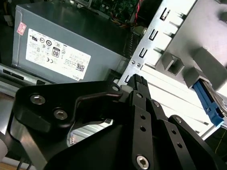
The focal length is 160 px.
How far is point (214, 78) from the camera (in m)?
0.25
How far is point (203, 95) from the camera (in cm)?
30.2
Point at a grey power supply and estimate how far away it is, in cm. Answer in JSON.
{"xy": [60, 44], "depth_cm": 19.3}
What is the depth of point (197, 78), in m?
0.33
